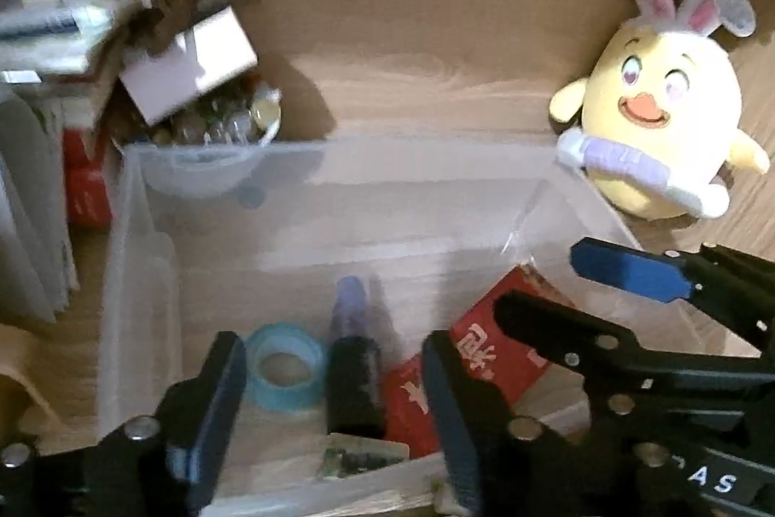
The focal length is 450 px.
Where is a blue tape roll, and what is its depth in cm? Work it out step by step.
Location: (272, 339)
Opposite edges: (285, 323), (286, 411)
Apparent size = √((286 − 285)² + (411 − 323)²) = 88 px
Physical size ≈ 4.0 cm
Distance from the camera = focal length × physical size ÷ apparent size = 450 × 4.0 ÷ 88 = 20.5 cm
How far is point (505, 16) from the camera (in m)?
0.32
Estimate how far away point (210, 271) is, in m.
0.25
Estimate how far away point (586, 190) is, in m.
0.24
